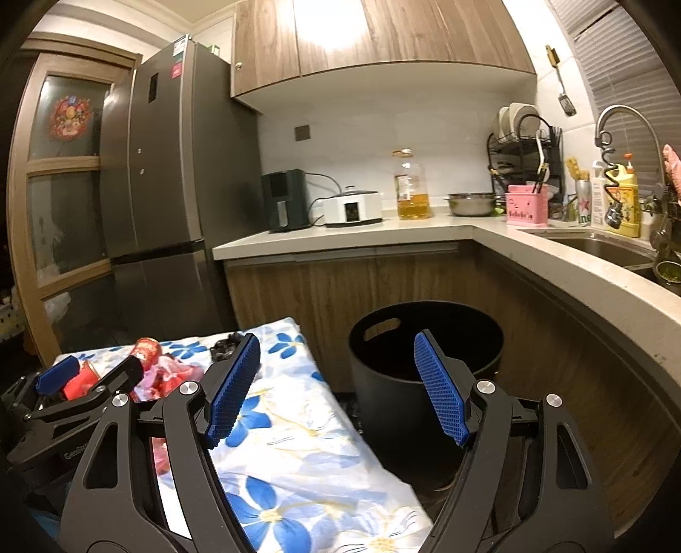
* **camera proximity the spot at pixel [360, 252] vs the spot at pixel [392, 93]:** the spot at pixel [360, 252]
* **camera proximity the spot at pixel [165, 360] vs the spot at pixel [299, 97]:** the spot at pixel [165, 360]
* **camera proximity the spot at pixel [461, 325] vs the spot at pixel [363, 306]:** the spot at pixel [461, 325]
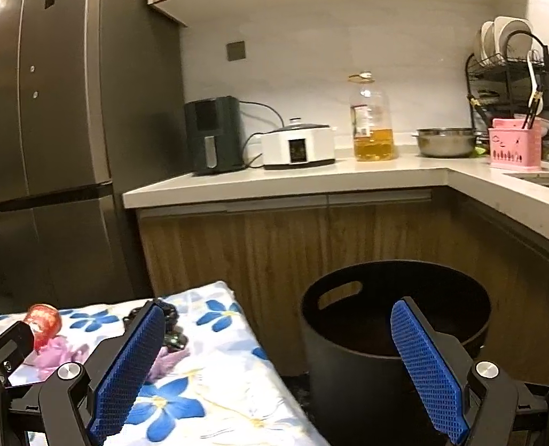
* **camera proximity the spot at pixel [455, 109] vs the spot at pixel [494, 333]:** the spot at pixel [494, 333]
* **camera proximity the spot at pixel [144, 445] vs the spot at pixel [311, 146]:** the spot at pixel [144, 445]
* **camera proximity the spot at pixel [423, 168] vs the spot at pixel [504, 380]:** the spot at pixel [504, 380]
